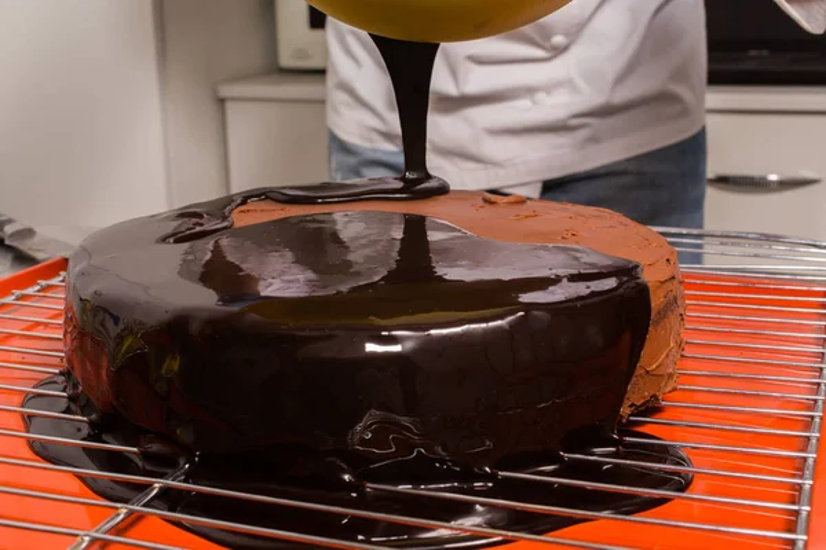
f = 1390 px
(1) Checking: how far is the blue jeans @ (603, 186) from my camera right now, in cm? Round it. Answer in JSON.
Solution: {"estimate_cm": 135}
